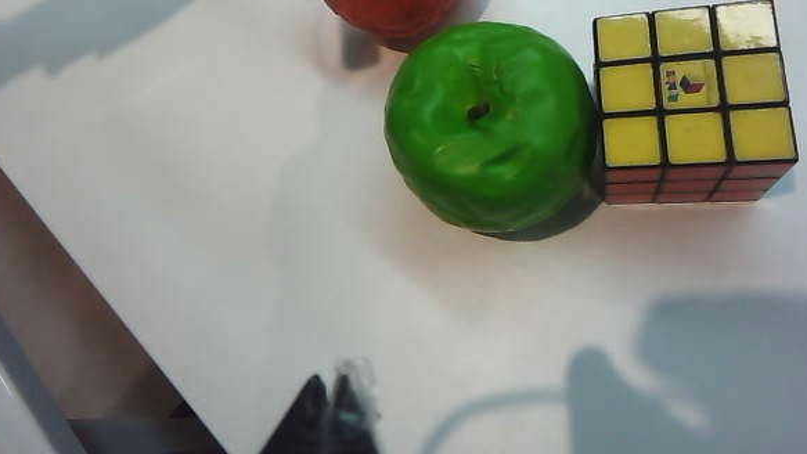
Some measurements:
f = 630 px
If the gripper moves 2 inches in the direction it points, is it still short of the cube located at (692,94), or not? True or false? true
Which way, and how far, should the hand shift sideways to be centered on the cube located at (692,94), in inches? 4.1 to the right
